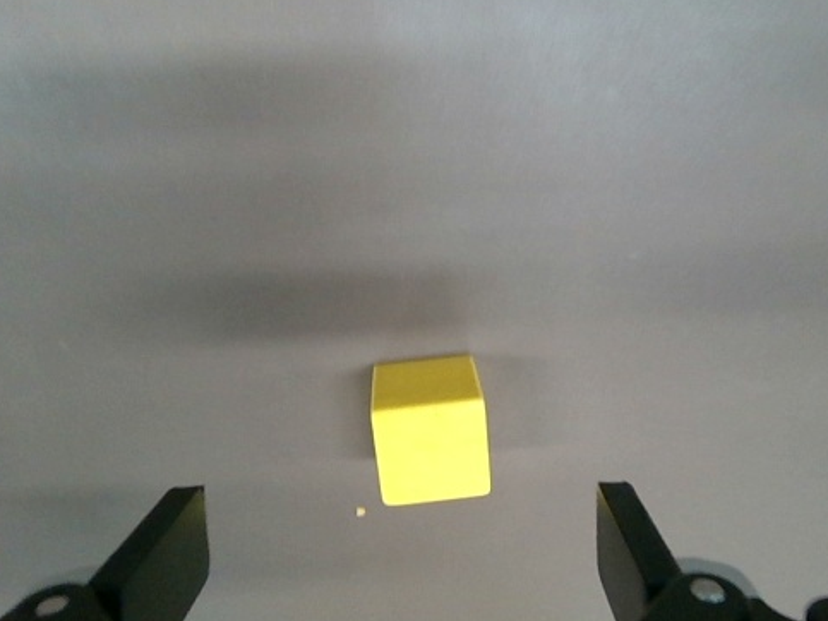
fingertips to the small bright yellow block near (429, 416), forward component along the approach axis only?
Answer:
About 12.4 cm
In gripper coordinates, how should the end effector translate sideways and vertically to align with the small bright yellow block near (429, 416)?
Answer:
Right: 0.4 cm, then down: 2.5 cm
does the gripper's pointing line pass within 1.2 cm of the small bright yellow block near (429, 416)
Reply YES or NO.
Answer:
NO
